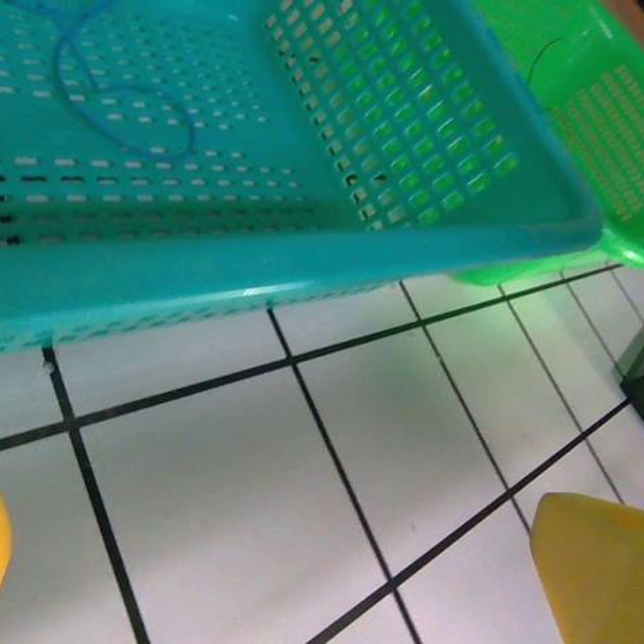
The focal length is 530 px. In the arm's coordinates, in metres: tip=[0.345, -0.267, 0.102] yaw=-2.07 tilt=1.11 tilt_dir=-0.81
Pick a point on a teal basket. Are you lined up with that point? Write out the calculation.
Teal basket: at (218, 157)
Where the gripper would land if lowered straight down: (107, 575)
Error right in the image ~ 0.022 m
Error up in the image ~ 0.191 m
Image right, in the arm's axes = (cos(yaw), sin(yaw)) = (cos(-2.07), sin(-2.07)) = (-0.479, -0.878)
Image up, in the arm's axes = (-sin(yaw), cos(yaw)) = (0.878, -0.479)
Move = error right * image right + error up * image up = 0.022 * (-0.479, -0.878) + 0.191 * (0.878, -0.479) = (0.157, -0.111) m
New position = tip + move = (0.345, -0.267) + (0.157, -0.111) = (0.502, -0.378) m
Distance to move = sqrt(0.157**2 + (-0.111)**2) = 0.192 m
Lined up (within 0.02 m)? 0.192 >= 0.02, so no
